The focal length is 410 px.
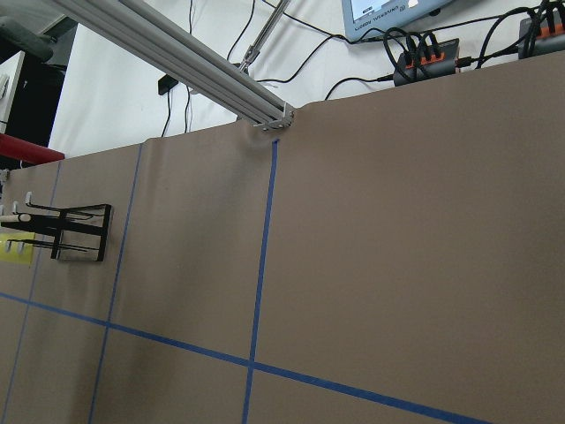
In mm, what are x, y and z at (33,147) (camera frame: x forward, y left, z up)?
(1320, 808, 206)

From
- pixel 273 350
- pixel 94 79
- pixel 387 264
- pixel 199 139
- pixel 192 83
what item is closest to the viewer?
pixel 387 264

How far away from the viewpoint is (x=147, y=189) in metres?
0.865

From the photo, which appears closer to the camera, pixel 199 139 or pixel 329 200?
pixel 329 200

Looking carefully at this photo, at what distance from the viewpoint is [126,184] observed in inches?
36.37

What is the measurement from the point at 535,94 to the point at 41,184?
1267 millimetres

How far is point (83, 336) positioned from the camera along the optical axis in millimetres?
894

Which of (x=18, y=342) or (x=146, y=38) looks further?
(x=18, y=342)

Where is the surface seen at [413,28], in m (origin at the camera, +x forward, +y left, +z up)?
(0.674, -0.217, 0.301)

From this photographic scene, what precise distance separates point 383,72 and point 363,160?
224 millimetres

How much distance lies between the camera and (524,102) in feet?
1.484

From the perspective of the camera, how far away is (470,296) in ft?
1.451

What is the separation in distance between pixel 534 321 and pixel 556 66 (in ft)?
0.894

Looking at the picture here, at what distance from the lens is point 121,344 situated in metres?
0.804

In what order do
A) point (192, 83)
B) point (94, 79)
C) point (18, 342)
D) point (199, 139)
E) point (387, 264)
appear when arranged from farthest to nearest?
point (94, 79) → point (18, 342) → point (199, 139) → point (192, 83) → point (387, 264)

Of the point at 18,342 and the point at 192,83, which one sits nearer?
the point at 192,83

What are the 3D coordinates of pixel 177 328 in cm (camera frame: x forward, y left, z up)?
(71.5, 18.4, -20.7)

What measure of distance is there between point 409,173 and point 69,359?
83.9 centimetres

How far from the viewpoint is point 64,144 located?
56.40 inches

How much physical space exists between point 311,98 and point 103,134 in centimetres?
77.7

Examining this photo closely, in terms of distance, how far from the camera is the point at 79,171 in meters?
1.079

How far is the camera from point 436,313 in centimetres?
46.0

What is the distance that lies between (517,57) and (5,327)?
53.89 inches
